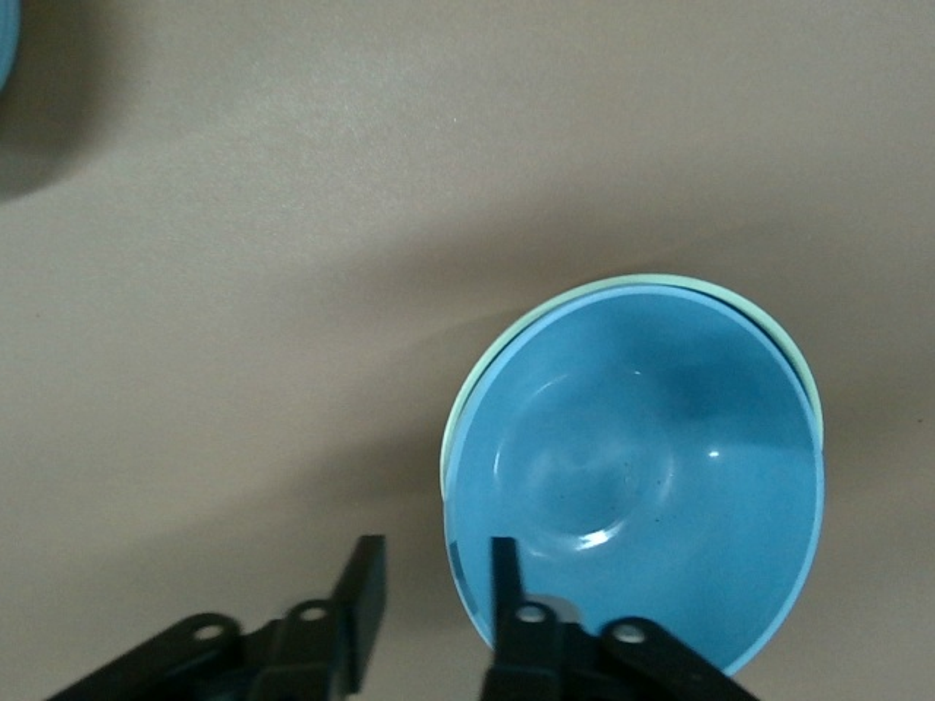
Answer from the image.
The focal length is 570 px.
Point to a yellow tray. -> Not visible
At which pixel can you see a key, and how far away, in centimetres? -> Key not visible
